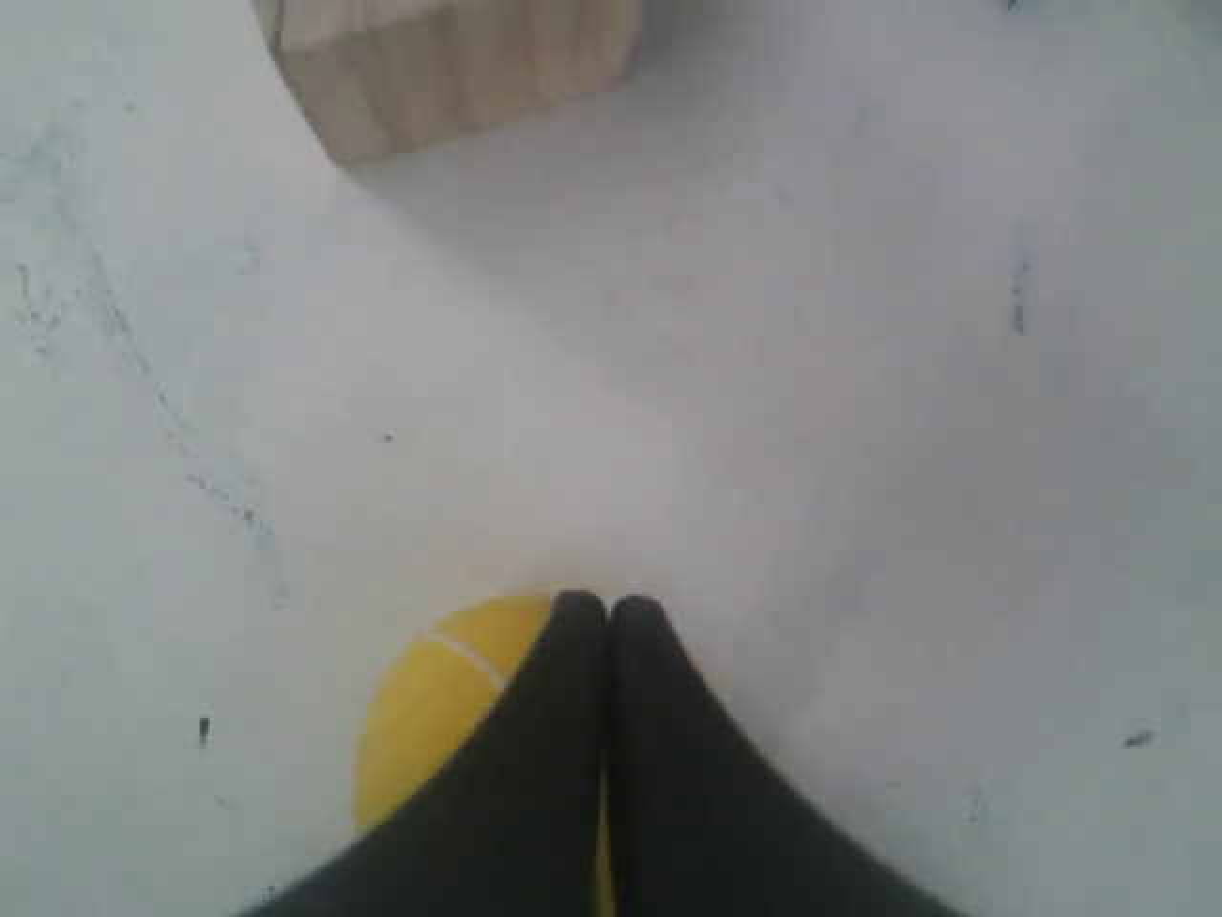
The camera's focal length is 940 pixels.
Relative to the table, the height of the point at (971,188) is zero centimetres.
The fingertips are eight centimetres off the table.
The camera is twenty centimetres above the table.
